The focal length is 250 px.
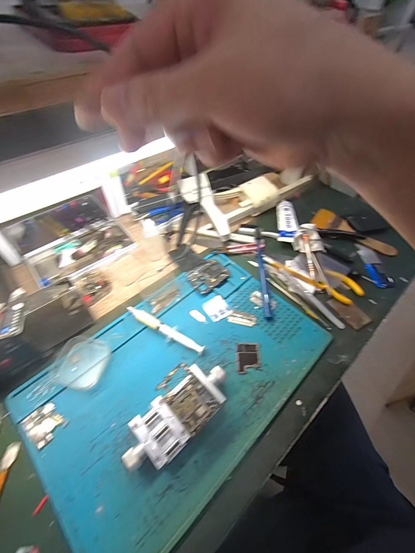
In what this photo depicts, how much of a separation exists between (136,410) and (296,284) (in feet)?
0.993

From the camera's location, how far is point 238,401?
0.320 m

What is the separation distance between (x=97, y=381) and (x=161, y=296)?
0.151 metres

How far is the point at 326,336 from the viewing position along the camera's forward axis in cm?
37.7

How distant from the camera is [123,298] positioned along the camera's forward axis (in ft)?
1.362

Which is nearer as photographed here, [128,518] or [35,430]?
[128,518]

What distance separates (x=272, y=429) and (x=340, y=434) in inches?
12.66

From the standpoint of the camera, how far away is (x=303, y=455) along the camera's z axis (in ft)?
1.622

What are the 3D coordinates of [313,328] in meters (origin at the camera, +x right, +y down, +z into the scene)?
(0.162, 0.079, 0.385)

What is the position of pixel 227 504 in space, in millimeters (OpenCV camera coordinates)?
(21, 237, 262)

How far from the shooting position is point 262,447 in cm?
29.2

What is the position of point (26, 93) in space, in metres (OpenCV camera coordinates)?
(-0.135, -0.137, 0.188)

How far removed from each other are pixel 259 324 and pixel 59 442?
29.4cm

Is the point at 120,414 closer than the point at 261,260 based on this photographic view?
Yes

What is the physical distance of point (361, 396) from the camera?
1.062 metres

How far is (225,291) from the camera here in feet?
1.386

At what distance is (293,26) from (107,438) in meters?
0.378

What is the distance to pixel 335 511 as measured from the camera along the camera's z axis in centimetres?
43.8

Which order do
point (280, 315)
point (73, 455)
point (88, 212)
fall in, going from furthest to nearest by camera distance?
point (88, 212) → point (280, 315) → point (73, 455)

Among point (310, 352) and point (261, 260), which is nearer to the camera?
point (310, 352)

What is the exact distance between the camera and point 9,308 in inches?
11.67

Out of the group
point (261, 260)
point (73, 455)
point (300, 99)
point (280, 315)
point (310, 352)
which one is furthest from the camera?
point (261, 260)

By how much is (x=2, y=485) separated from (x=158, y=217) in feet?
1.512
